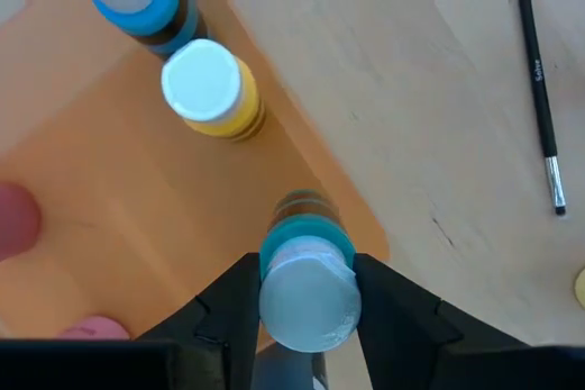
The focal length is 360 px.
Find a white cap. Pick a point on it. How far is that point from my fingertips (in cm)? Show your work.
Where the fingertips would meet: at (304, 269), depth ≈ 11.0 cm
White cap: at (201, 71), depth ≈ 12.0 cm
Ahead = object depth − fingertip depth = 12.0 − 11.0 = 1.0 cm
Right of the fingertips ≈ -3.3 cm
Down from the fingertips ≈ -6.4 cm
Total distance = √(ahead² + right² + down²) = √(1.0² + (-3.3)² + (-6.4)²) = 7.3 cm
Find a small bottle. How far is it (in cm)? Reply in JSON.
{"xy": [211, 94], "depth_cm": 12.2}
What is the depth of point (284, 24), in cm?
21.3
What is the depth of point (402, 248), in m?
0.23
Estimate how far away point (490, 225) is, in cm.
22.0
